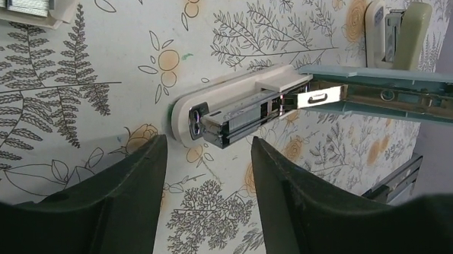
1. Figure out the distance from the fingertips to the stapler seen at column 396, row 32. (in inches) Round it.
Something like 9 inches.
